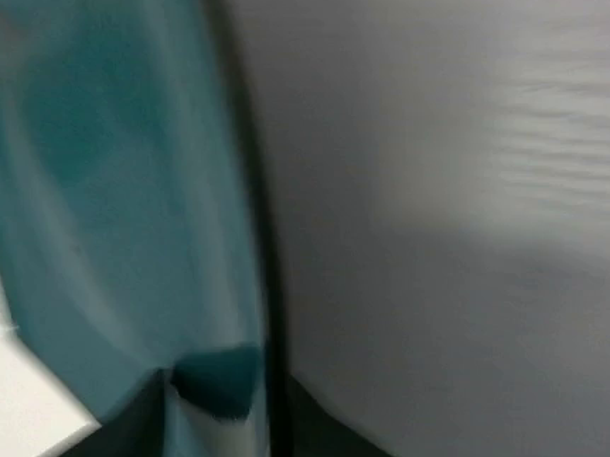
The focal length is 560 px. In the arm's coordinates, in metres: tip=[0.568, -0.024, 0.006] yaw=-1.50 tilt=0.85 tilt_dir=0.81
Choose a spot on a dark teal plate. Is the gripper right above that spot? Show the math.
Dark teal plate: pixel (81, 67)
Spot straight below the gripper: (220, 381)
Error right in the image ≈ -0.034 m
Error up in the image ≈ 0.080 m
Image right, in the arm's axes = (cos(yaw), sin(yaw)) = (cos(-1.50), sin(-1.50)) = (0.071, -0.997)
Image up, in the arm's axes = (-sin(yaw), cos(yaw)) = (0.997, 0.071)
Move = error right × image right + error up × image up = -0.034 × (0.071, -0.997) + 0.080 × (0.997, 0.071) = (0.077, 0.040) m
Target = tip + move = (0.568, -0.024) + (0.077, 0.040) = (0.645, 0.016) m
Distance to move = √(0.077² + 0.040²) = 0.087 m
Lined up (within 0.02 m)? 0.087 ≥ 0.02, so no
